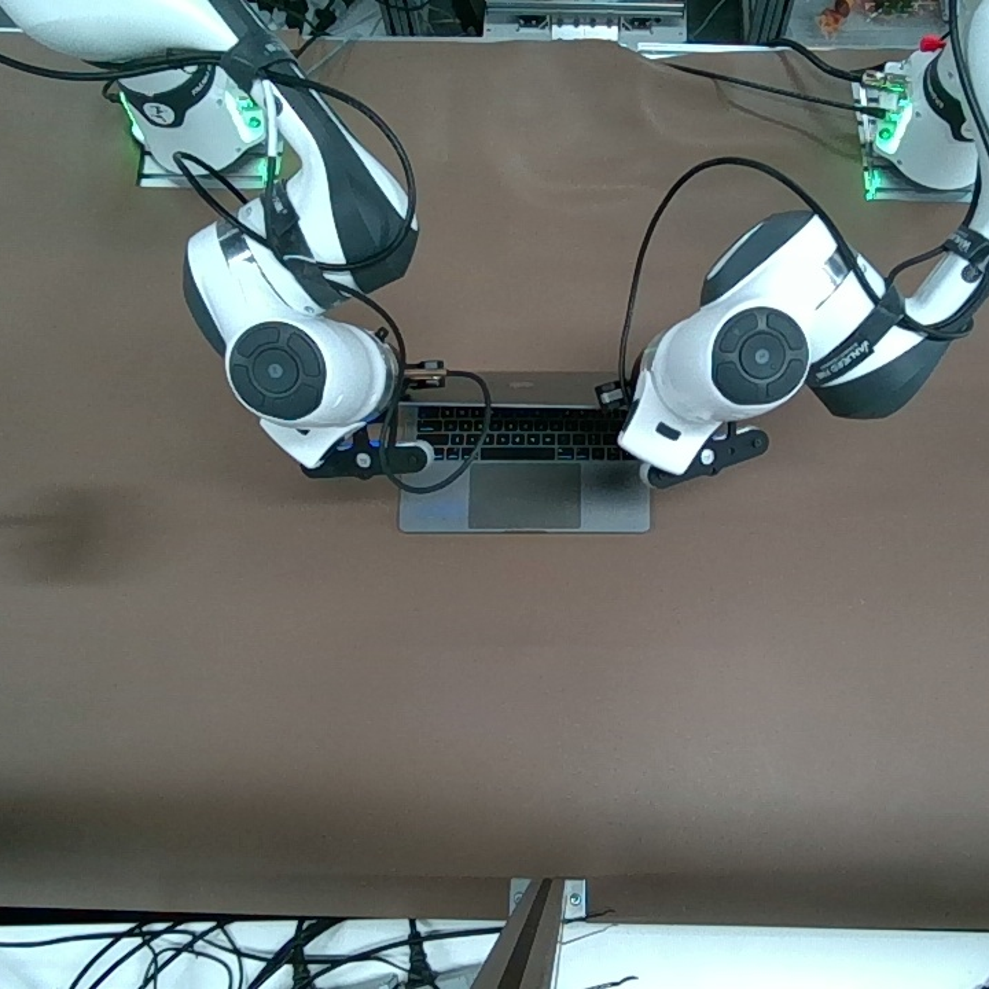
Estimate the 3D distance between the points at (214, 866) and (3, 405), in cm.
64.2
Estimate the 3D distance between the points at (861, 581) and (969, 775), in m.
0.24
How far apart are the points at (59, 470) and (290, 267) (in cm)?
64.8
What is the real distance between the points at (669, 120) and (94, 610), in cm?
98.9
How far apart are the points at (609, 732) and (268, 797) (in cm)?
38.6
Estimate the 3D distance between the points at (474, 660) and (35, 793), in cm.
50.4
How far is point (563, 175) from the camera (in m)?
1.25
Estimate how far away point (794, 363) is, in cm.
62.0
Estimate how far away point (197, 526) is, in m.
1.09
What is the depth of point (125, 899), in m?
0.96
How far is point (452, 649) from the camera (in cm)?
104.5
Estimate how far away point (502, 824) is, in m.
0.99
